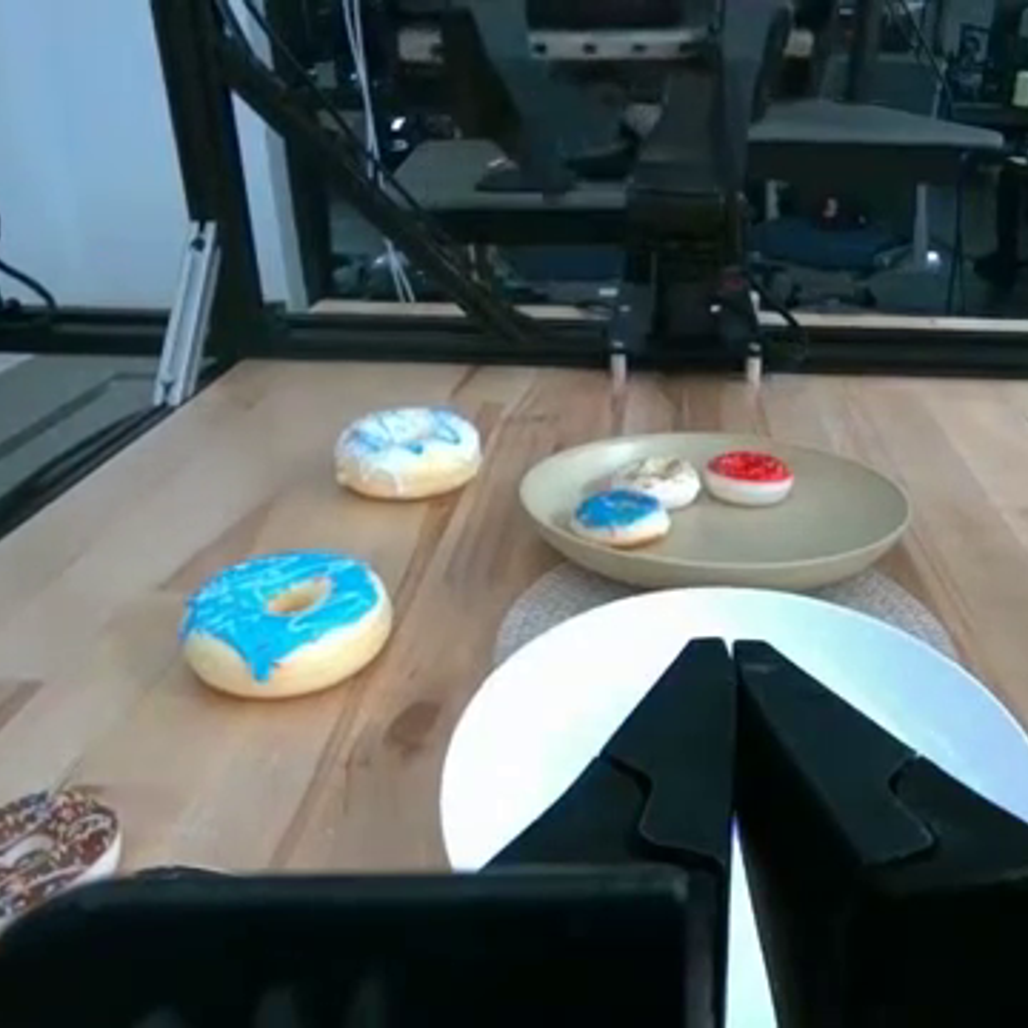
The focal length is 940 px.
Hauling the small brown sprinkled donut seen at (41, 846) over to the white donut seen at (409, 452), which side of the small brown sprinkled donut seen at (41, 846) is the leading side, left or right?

right

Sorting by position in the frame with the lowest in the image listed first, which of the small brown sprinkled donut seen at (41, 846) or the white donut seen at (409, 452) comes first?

the small brown sprinkled donut

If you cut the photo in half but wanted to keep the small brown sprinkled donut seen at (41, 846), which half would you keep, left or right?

left

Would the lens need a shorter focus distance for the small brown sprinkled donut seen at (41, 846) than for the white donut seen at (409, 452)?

yes

